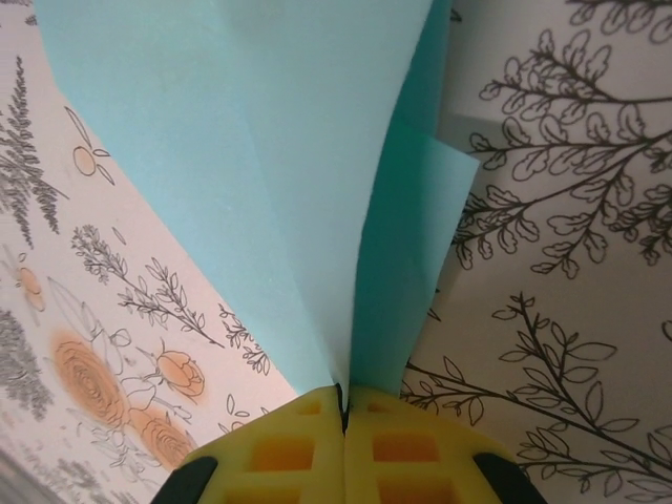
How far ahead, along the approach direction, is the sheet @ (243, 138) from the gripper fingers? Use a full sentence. For the fingertips to be even with the sheet @ (243, 138), the arm must advance 1.5 cm.
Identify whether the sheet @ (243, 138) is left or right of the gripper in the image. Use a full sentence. The sheet @ (243, 138) lies to the gripper's left.
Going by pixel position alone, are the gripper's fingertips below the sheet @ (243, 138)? Yes.
